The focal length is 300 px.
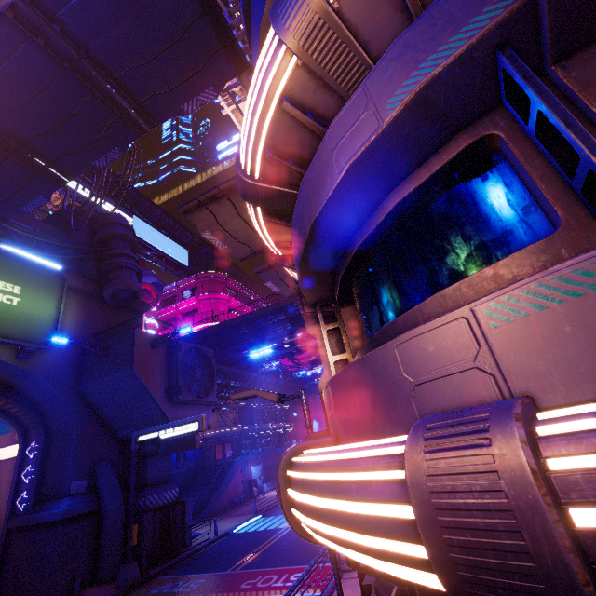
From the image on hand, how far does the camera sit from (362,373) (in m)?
2.56

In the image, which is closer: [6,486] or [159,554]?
[159,554]

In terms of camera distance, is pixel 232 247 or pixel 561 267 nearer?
pixel 561 267

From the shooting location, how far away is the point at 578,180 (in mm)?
1835

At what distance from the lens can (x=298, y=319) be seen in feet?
110

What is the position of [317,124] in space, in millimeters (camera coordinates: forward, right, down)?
(3789, 243, -2208)

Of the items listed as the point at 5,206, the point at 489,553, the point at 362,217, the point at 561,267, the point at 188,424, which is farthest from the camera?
the point at 188,424

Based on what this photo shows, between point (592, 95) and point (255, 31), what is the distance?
21.0ft

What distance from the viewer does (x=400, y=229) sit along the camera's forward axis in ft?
10.4

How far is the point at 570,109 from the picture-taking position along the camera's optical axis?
206cm

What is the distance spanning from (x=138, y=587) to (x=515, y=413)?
21.9 meters

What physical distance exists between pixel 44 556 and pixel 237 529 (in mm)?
11731

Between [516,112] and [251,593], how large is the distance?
1681 centimetres

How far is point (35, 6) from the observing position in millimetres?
7398

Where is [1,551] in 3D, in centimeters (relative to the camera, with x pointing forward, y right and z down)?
(1736, -1728, 1478)

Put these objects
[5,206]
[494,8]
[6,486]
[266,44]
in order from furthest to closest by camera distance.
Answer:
[6,486], [5,206], [266,44], [494,8]

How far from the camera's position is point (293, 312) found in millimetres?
32594

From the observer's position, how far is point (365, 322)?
407 centimetres

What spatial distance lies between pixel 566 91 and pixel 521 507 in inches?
103

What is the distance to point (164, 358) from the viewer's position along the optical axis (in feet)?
67.6

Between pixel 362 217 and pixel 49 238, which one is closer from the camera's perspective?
pixel 362 217

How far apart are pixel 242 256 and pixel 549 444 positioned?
12844mm

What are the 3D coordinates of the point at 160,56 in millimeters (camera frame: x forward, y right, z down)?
(8844, -4076, -7172)
